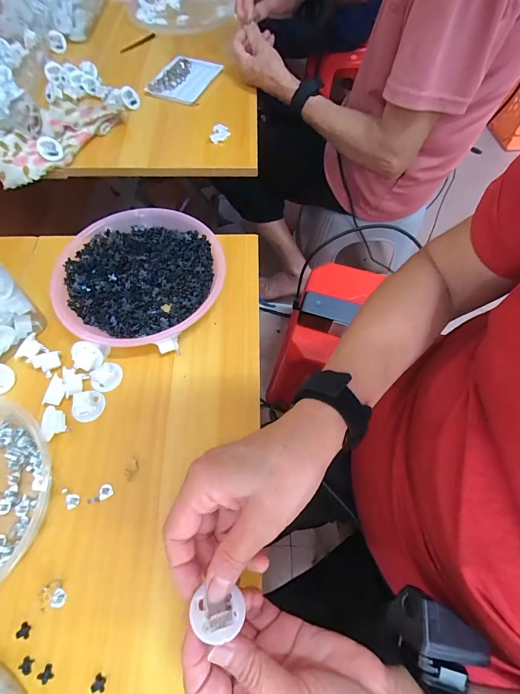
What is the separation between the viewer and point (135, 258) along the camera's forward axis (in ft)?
1.35

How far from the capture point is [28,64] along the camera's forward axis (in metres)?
0.59

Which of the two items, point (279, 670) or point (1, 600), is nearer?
point (279, 670)

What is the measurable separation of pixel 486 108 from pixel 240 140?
39.5 centimetres

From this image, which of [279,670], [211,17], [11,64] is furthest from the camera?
[211,17]

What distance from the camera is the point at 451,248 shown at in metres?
0.28

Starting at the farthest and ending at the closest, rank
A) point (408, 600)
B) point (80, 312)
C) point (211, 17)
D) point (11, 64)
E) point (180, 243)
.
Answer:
point (211, 17)
point (11, 64)
point (180, 243)
point (80, 312)
point (408, 600)

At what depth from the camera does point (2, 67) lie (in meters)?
0.55

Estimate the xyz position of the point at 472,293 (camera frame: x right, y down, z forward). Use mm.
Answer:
(184, -46, 283)

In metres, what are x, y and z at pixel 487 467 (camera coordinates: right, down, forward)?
(0.159, 0.084, 0.228)

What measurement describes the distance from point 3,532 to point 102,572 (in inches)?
3.77

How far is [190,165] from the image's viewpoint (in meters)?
0.65

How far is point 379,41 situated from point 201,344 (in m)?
0.54

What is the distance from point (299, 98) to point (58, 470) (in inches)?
25.73

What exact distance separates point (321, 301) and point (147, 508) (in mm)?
446

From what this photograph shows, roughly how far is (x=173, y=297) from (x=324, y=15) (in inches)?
30.54

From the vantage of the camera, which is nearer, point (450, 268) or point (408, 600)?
point (408, 600)

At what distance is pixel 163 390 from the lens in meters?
0.35

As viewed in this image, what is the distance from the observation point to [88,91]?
558 mm

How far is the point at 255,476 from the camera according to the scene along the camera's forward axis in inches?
7.69

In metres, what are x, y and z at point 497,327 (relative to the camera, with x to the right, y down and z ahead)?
(0.166, -0.013, 0.229)

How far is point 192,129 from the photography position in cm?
59.9

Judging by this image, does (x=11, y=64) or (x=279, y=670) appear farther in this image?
(x=11, y=64)
